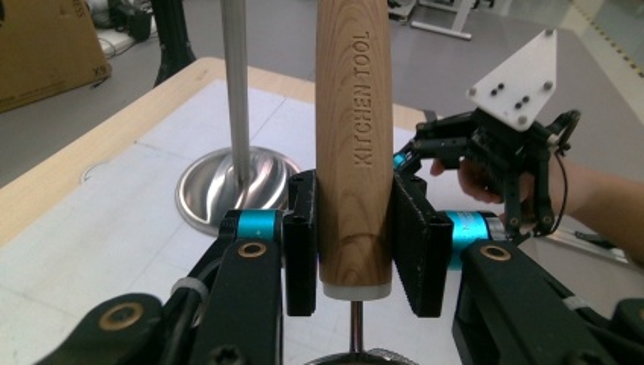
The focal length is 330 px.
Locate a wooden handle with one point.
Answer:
(353, 143)

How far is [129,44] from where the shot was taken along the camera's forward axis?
2.003 meters

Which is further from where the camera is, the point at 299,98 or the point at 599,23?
the point at 599,23

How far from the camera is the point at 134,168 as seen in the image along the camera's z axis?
0.396 metres

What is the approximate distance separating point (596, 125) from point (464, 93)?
0.749 meters

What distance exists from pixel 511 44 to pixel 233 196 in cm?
315.8

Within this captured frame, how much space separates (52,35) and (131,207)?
1.617 m

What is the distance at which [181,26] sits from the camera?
124.3cm

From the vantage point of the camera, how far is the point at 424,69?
218.6 cm

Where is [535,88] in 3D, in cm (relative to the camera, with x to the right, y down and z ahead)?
(16.1, -6.9, 24.4)

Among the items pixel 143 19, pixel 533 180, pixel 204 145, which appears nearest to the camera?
pixel 533 180

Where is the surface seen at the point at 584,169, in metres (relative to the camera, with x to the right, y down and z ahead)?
(0.252, -0.012, 0.312)

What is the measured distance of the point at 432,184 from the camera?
434 millimetres

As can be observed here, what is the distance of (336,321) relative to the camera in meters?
0.285

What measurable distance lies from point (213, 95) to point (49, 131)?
1270 millimetres

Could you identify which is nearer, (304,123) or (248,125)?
(248,125)

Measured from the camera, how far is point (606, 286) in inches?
40.93

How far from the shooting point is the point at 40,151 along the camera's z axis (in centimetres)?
127.2
